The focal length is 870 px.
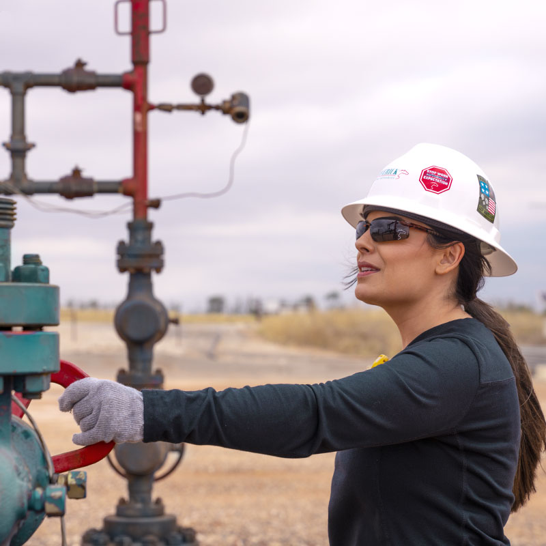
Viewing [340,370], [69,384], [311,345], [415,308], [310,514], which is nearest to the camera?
[69,384]

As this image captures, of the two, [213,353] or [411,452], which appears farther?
[213,353]

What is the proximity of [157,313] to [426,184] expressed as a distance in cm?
312

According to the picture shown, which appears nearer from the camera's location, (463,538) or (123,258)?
(463,538)

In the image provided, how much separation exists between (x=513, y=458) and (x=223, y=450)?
8.40 metres

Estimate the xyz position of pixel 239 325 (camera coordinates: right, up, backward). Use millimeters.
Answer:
(-1530, -2445, -40062)

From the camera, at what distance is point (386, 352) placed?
2581cm

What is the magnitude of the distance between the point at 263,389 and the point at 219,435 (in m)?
0.14

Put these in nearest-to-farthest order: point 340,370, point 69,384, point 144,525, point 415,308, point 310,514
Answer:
point 69,384 < point 415,308 < point 144,525 < point 310,514 < point 340,370

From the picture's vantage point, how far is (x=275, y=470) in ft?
29.3

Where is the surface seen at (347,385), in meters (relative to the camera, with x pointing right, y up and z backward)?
(0.16, -0.24, -1.82)

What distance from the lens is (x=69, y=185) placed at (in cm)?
543

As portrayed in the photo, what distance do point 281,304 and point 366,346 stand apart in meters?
16.5

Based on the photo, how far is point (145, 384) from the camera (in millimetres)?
5160

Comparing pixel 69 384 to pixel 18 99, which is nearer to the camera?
pixel 69 384

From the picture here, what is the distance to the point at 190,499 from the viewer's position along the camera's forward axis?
7.50 metres

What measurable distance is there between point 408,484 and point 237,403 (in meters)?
0.49

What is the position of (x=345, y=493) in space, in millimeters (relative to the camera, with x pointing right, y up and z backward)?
(176, -533, -2100)

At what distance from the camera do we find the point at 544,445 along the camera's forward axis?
2.39 meters

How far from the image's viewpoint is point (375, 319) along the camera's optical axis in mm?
28156

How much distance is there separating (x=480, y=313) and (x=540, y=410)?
0.32 meters

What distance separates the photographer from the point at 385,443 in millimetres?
1881

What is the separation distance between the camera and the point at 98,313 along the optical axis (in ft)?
140
